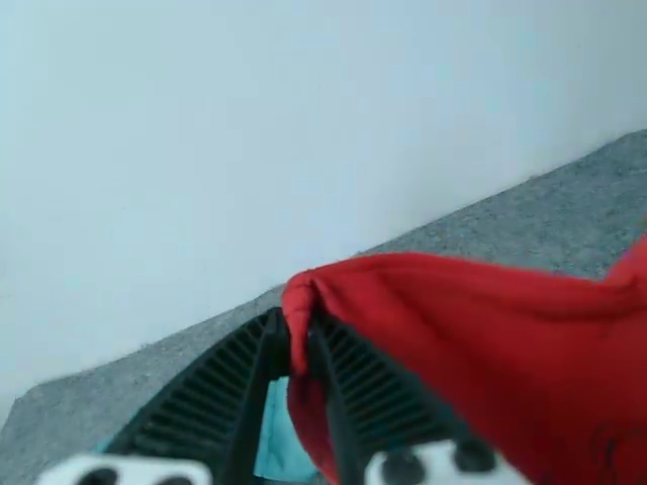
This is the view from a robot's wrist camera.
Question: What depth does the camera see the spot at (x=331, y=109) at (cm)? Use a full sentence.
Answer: From the viewpoint of this photo, the spot at (x=331, y=109) is 44.9 centimeters away.

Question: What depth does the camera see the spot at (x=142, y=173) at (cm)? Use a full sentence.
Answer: From the viewpoint of this photo, the spot at (x=142, y=173) is 45.5 centimeters away.

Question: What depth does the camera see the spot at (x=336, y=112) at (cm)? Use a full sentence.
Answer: From the viewpoint of this photo, the spot at (x=336, y=112) is 45.1 centimeters away.

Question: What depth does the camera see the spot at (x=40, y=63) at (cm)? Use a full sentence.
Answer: From the viewpoint of this photo, the spot at (x=40, y=63) is 39.1 centimeters away.

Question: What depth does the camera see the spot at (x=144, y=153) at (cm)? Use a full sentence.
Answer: From the viewpoint of this photo, the spot at (x=144, y=153) is 44.5 centimeters away.

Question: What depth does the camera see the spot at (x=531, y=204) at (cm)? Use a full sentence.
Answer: From the viewpoint of this photo, the spot at (x=531, y=204) is 48.5 centimeters away.

